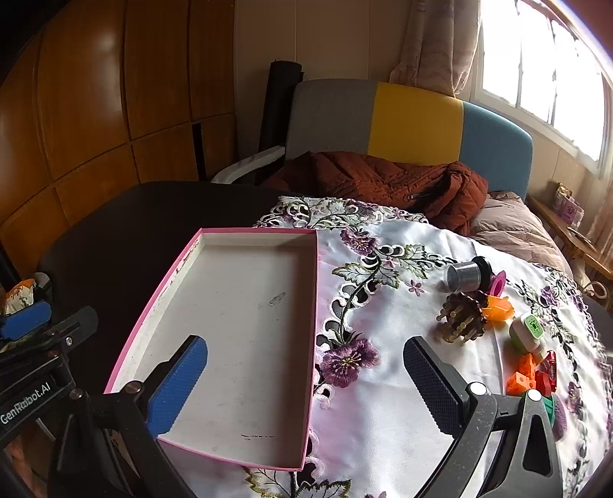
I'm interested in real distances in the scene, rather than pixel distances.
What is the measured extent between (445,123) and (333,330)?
3.078 ft

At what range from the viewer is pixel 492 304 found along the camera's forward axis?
246 mm

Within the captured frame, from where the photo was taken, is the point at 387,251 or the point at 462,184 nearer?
the point at 387,251

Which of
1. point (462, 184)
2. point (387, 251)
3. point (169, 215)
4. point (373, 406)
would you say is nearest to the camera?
point (373, 406)

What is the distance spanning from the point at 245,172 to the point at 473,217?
783 mm

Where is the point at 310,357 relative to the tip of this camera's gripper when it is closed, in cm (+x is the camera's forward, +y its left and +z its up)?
(7.0, -0.4, -4.3)

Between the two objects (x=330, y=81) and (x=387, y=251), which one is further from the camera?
(x=330, y=81)

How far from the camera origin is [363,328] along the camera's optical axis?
0.250 meters

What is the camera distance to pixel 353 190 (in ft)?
2.056

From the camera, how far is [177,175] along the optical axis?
3.303 ft

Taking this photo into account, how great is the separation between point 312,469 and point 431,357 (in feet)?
0.471

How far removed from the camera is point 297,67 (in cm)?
88.9

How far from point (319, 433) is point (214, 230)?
31.5 cm

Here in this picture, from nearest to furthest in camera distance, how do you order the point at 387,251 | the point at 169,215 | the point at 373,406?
the point at 373,406 → the point at 387,251 → the point at 169,215

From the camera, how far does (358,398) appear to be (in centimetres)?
18.6

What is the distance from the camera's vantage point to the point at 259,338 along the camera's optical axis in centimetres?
23.5

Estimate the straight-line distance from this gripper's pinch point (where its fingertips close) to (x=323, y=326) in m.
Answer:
0.126

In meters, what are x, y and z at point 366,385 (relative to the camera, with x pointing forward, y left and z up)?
(0.195, -0.057, -0.110)

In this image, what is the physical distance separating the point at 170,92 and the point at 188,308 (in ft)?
3.630

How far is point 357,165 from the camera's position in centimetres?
74.5

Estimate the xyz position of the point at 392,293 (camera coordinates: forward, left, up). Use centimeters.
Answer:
(28.3, -11.0, -3.2)

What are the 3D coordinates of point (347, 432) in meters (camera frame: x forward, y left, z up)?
(0.163, -0.036, -0.140)

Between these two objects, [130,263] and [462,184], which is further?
[462,184]

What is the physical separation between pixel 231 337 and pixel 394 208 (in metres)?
0.410

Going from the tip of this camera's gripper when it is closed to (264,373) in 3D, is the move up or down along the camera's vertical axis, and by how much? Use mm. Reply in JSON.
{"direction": "down", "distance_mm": 63}

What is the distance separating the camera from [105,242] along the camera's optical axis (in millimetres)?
393

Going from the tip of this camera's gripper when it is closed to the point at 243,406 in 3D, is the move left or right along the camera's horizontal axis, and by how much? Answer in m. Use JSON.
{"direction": "left", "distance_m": 0.056}
